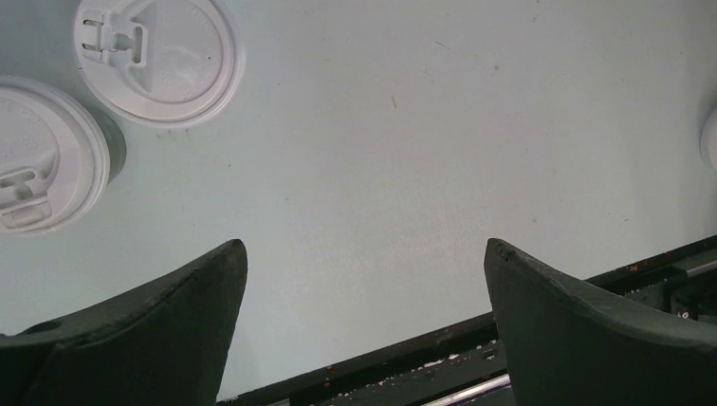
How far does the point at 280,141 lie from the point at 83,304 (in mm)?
214

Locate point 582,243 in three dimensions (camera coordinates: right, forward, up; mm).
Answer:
(248, 442, -45)

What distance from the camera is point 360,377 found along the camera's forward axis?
0.424 m

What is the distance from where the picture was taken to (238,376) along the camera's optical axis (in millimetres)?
392

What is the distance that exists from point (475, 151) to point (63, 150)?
0.322 m

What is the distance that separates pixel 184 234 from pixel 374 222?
0.549ft

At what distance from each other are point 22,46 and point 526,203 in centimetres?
44.8

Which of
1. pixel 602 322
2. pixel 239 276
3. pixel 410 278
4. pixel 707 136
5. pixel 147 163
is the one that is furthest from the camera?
pixel 707 136

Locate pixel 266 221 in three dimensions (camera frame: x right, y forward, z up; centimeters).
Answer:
(-8.2, 36.4, -1.6)

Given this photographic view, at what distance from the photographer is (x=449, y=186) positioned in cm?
39.3

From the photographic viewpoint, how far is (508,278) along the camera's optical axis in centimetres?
12.2

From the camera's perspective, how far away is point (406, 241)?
1.301 ft

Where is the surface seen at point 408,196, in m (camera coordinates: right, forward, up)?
(0.048, 0.387, 0.006)

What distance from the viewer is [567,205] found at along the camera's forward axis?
1.400ft

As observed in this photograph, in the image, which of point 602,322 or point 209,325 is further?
point 209,325

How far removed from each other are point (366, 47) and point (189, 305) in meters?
0.296

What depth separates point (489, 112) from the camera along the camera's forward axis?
384 mm

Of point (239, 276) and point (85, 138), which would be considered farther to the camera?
point (85, 138)

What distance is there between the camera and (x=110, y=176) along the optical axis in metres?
0.324

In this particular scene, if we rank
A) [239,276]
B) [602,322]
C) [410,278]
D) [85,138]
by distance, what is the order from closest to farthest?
[602,322]
[239,276]
[85,138]
[410,278]

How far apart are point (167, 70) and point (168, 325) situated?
0.186 metres

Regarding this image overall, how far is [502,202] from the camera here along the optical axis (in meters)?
0.409

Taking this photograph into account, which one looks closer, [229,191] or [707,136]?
[229,191]
